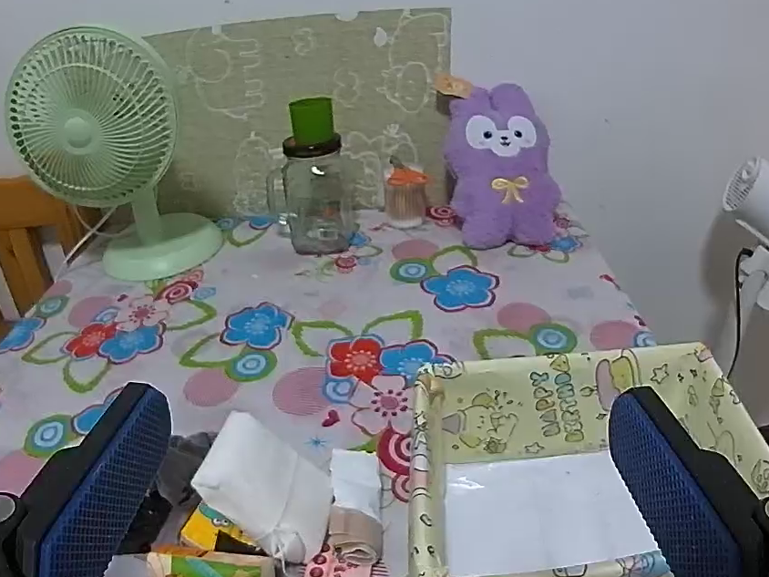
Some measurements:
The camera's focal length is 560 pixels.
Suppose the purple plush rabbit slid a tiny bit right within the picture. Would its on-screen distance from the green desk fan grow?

Yes

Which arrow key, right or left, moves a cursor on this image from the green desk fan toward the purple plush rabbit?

Right

